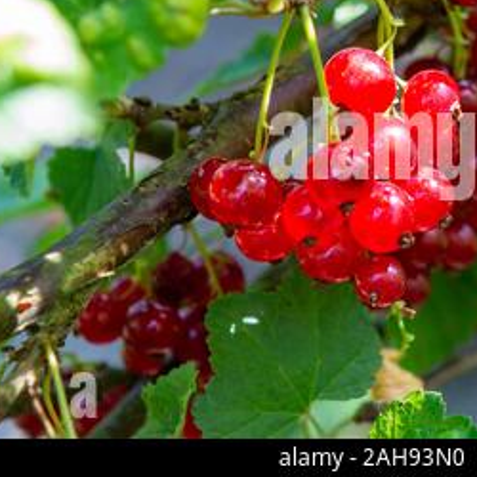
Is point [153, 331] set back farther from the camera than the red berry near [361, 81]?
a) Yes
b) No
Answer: a
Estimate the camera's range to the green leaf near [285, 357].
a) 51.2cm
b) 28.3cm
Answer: b
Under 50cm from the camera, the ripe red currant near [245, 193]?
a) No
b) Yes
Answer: b
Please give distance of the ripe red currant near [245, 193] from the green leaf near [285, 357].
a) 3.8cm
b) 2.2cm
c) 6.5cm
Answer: a
